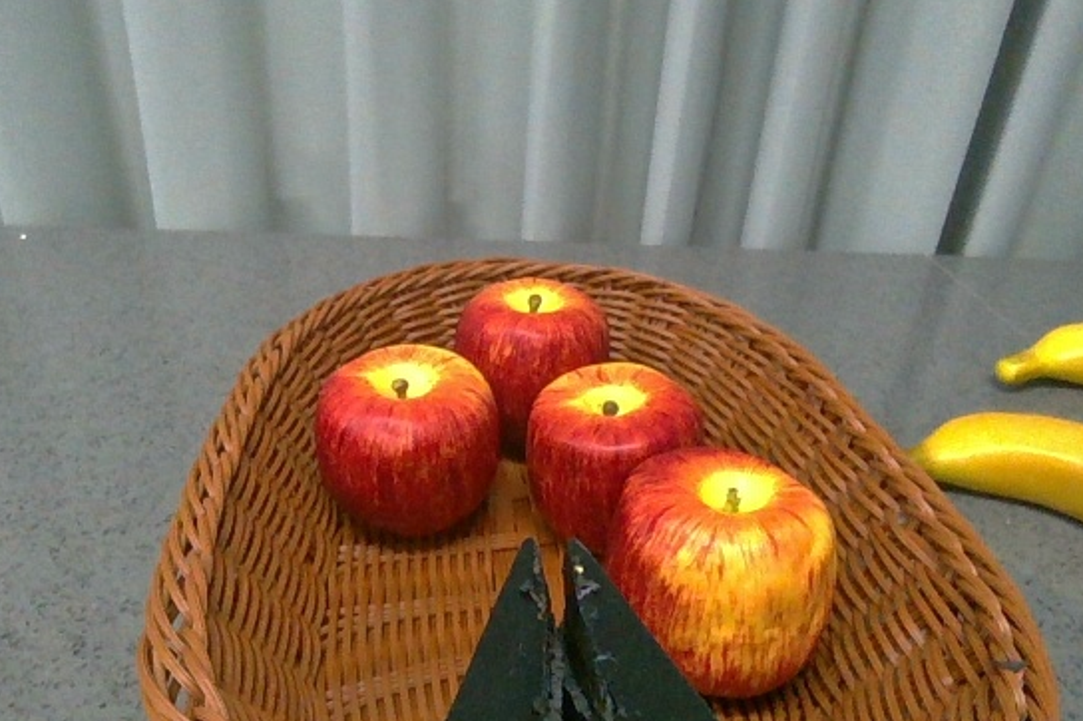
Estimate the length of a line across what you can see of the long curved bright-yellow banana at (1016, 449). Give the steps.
True span ~ 3.9 cm
Opposite edges: (1003, 496), (1027, 414)
Span in the image = sqrt((1027 - 1003)**2 + (496 - 414)**2) = 85 px
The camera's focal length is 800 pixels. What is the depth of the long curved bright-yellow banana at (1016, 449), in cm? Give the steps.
Distance from the camera = focal length * true span / span in the image = 800 * 3.9 / 85 = 36.7 cm
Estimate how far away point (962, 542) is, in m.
0.23
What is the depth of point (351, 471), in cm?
28.2
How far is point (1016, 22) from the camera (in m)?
0.57
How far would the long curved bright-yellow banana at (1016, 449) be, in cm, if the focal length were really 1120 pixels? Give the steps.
Distance from the camera = focal length * true span / span in the image = 1120 * 3.9 / 85 = 51.4 cm
